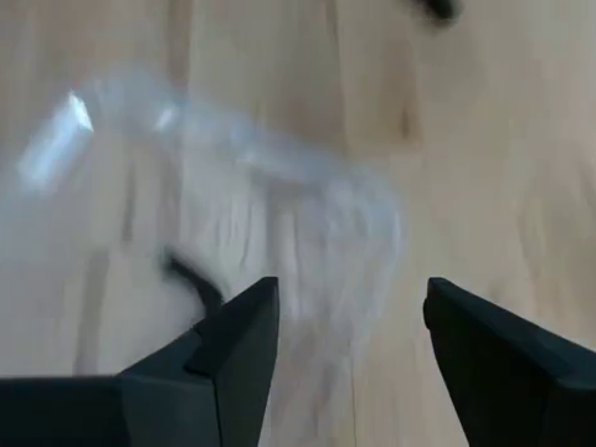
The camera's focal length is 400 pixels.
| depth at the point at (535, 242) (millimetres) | 203 |
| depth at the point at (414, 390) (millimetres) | 181 |
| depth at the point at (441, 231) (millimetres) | 204 |
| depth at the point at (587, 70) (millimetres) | 236 |
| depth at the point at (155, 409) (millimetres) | 43 |
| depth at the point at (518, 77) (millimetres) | 234 |
